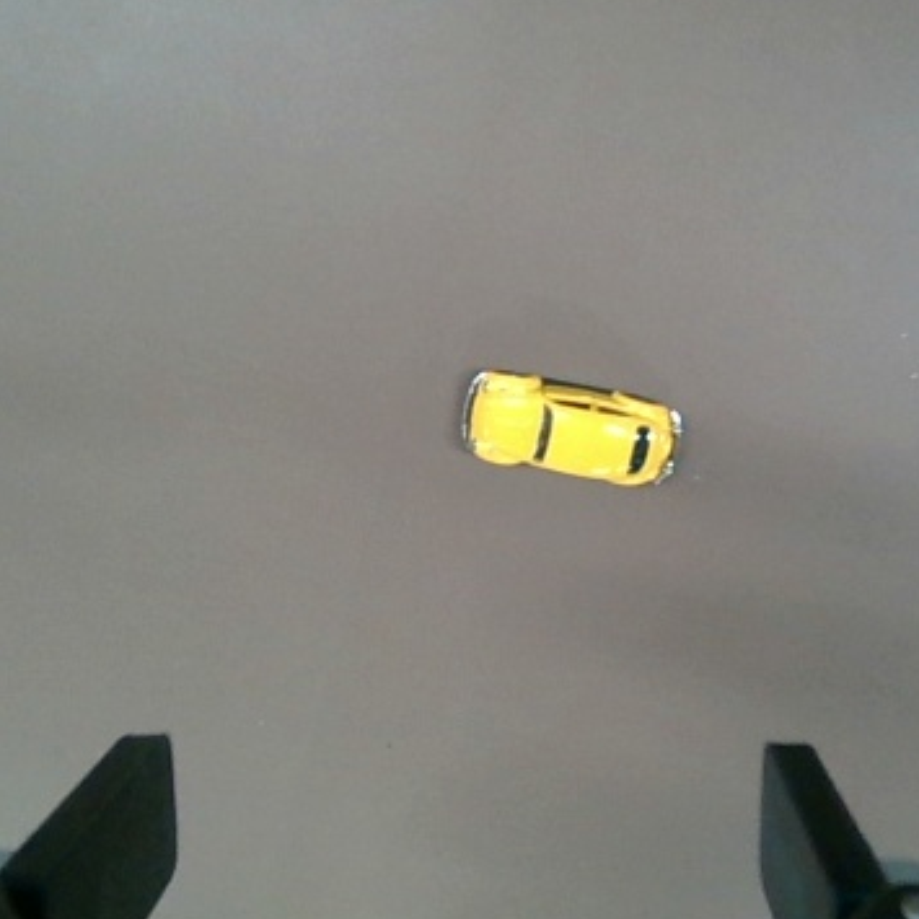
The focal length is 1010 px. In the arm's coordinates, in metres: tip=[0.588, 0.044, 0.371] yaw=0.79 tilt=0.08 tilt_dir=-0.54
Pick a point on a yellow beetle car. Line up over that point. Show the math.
Yellow beetle car: pixel (521, 420)
Going straight down, the gripper lands at: (499, 379)
Gap right in the image ≈ 0.011 m
Gap up in the image ≈ -0.018 m
Image right, in the arm's axes = (cos(yaw), sin(yaw)) = (cos(0.79), sin(0.79)) = (0.704, 0.710)
Image up, in the arm's axes = (-sin(yaw), cos(yaw)) = (-0.710, 0.704)
Move = gap right * image right + gap up * image up = 0.011 * (0.704, 0.710) + (-0.018) * (-0.710, 0.704) = (0.021, -0.005) m
New position = tip + move = (0.588, 0.044) + (0.021, -0.005) = (0.609, 0.039) m
Distance to move = sqrt(0.021^2 + (-0.005)^2) = 0.022 m
Lined up to begin with (within 0.02 m)? 0.022 >= 0.02, so no
